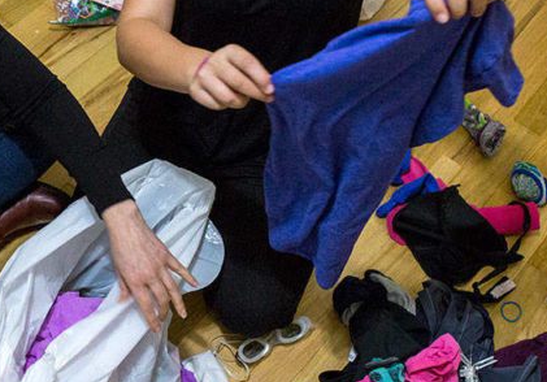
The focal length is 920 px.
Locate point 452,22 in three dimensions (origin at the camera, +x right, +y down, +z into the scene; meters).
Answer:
(0.19, -0.19, 1.06)

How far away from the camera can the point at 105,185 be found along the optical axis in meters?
1.29

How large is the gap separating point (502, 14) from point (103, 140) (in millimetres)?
650

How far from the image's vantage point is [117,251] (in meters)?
1.26

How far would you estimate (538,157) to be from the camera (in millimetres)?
1842

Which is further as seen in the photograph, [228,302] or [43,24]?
[43,24]

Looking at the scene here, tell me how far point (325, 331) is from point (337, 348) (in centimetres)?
3

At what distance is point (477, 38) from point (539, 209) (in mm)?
765

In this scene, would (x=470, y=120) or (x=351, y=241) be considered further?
(x=470, y=120)

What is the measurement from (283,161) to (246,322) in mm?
373

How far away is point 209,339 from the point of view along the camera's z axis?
1545 millimetres

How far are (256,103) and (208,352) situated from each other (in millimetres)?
424

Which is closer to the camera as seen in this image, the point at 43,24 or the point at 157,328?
the point at 157,328

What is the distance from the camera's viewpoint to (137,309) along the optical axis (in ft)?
4.21

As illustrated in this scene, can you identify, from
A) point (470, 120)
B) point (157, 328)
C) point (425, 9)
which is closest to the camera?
point (425, 9)

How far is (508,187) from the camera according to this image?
179 centimetres

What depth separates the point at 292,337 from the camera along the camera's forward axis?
1.56m

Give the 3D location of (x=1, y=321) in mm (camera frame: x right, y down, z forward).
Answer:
(-376, 182, 1251)

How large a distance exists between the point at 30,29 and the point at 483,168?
943mm

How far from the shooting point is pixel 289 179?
4.11 feet

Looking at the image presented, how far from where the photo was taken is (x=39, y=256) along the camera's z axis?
127 cm

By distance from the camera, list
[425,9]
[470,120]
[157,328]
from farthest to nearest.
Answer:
[470,120] → [157,328] → [425,9]

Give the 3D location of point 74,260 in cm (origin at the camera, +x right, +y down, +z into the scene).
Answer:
(-30, 11, 137)
